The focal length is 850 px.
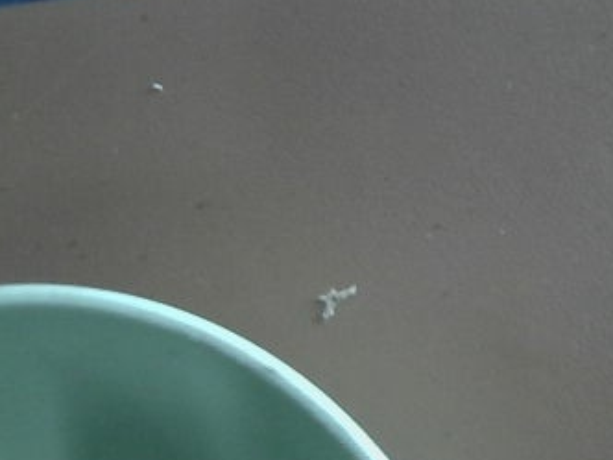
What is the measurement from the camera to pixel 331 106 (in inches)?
7.14

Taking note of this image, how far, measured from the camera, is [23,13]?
20.0 cm

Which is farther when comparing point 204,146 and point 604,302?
point 204,146

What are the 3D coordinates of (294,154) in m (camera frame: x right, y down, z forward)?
(-0.002, -0.016, 0.182)

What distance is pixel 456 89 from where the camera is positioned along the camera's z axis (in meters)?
0.17

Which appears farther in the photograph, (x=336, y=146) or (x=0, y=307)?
(x=336, y=146)

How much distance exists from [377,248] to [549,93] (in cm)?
4.7

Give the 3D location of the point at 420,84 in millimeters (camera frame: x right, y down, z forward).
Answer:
(24, -30, 177)

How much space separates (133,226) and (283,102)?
0.137 feet

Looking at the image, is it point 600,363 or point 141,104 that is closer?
point 600,363

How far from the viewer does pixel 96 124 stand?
0.633ft

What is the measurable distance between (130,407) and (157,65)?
7.3cm

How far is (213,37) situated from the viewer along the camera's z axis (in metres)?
0.19

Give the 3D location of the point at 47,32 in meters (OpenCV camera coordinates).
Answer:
(-0.057, -0.044, 0.198)

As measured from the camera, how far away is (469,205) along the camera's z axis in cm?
17.2

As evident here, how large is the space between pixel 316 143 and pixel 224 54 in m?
0.03

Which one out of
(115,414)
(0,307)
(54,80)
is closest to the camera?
(0,307)

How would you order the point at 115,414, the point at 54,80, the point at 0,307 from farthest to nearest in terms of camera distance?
the point at 54,80, the point at 115,414, the point at 0,307

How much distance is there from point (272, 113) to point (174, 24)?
0.098ft

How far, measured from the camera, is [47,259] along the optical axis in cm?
19.2

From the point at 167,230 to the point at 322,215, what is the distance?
3.4cm

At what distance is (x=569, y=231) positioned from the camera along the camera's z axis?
0.548ft

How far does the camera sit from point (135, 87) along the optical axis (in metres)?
0.19
